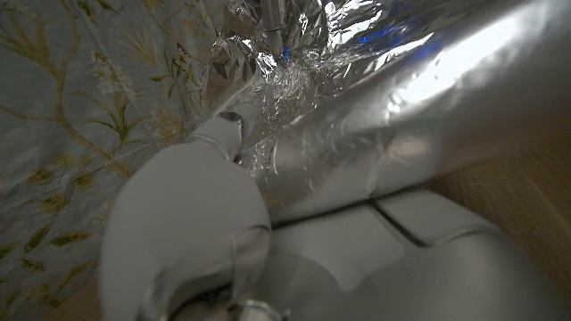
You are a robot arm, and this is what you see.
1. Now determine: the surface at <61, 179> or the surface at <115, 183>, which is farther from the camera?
The surface at <115, 183> is the farther one.
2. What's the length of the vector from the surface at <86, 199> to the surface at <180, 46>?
Approximately 47.2 centimetres.
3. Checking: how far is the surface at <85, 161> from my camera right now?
Maybe 37.4 centimetres.
